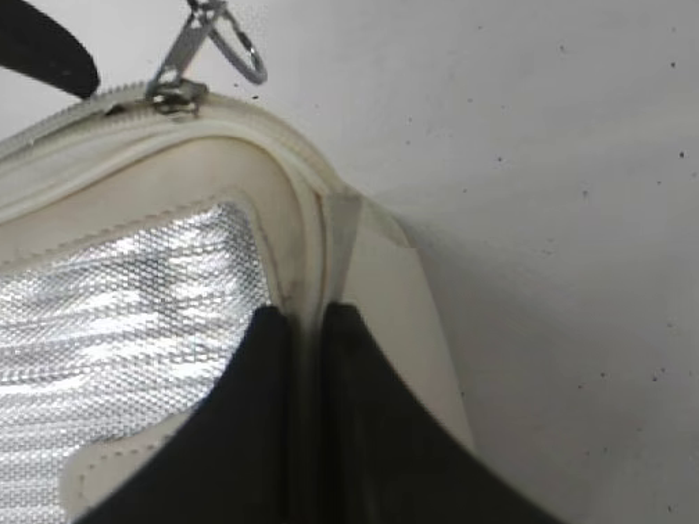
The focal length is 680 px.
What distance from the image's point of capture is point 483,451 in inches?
9.30

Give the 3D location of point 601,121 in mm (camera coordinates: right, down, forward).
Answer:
(83, -47, 228)

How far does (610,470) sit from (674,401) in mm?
29

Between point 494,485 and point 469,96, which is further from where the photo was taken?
point 469,96

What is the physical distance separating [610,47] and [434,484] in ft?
0.651

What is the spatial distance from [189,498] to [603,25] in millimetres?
215

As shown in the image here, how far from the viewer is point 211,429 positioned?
0.081 metres

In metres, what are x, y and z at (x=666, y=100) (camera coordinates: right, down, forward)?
(0.101, -0.052, 0.221)

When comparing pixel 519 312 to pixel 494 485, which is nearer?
pixel 494 485

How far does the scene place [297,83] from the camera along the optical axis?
0.876 ft

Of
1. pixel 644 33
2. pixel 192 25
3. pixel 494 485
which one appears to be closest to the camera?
pixel 494 485

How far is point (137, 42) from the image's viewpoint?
0.970 ft

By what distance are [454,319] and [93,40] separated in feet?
0.679

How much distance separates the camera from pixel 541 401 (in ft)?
0.753

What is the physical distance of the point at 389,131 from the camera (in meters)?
0.252

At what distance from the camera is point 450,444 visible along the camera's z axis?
8.0cm

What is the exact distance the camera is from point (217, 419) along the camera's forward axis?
84mm

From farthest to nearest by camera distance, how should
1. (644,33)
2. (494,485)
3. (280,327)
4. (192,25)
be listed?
(192,25) → (644,33) → (280,327) → (494,485)

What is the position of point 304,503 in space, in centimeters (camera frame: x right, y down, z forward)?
(-0.7, 3.5, 10.2)

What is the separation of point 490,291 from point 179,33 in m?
0.171

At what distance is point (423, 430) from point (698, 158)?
6.93 inches

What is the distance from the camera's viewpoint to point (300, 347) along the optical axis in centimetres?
11.4

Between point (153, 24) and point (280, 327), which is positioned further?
point (153, 24)
